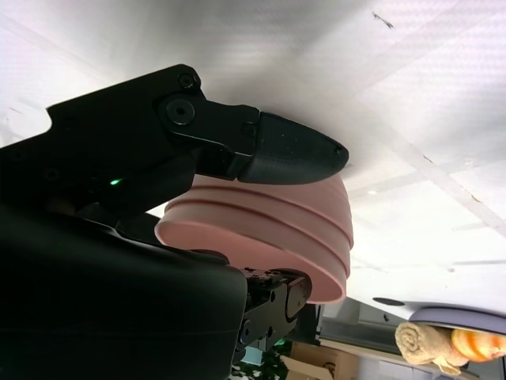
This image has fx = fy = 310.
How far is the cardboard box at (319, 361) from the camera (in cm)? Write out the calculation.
True span ~ 46.2 cm
Edges: (283, 361), (357, 361)
Span in pixels = 357 - 283 = 74 px
Depth = focal length * true span / span in pixels = 310 * 46.2 / 74 = 193.5 cm
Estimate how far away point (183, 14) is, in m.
0.148
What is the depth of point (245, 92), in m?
0.188
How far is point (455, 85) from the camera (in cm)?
14.9
